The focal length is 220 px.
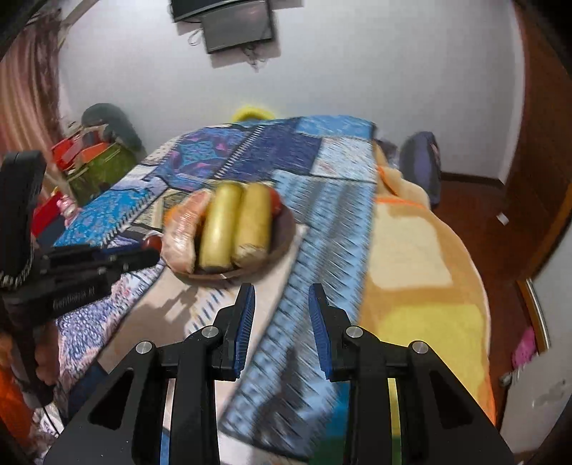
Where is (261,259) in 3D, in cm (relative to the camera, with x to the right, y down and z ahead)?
(-1.9, 2.3, 23.3)

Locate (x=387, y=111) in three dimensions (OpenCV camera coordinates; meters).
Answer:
(0.662, -0.768, 1.073)

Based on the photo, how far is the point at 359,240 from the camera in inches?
10.34

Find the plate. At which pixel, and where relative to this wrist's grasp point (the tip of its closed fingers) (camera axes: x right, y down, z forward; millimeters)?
[284,236], offset (5, -37, 142)

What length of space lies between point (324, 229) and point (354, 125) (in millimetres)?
346

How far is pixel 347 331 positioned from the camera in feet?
0.257

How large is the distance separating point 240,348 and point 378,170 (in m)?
0.414

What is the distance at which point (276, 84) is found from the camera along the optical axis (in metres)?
1.061

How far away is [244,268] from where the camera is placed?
233mm

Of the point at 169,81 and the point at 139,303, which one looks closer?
the point at 139,303

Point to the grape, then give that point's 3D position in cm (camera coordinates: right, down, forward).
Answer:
[152,242], at (-11.8, 0.5, 18.2)

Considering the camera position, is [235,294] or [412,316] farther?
[235,294]

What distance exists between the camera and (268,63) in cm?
97.1

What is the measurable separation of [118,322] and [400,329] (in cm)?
32.5

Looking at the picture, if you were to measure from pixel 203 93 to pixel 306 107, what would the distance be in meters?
0.642

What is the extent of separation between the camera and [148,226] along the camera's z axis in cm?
34.7

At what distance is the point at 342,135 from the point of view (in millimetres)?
459

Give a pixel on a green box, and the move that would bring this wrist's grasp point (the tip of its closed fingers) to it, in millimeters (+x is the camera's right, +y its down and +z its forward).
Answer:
(100,168), offset (-1211, -499, 947)

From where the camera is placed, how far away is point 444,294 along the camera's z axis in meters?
0.195

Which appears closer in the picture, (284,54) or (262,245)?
(262,245)
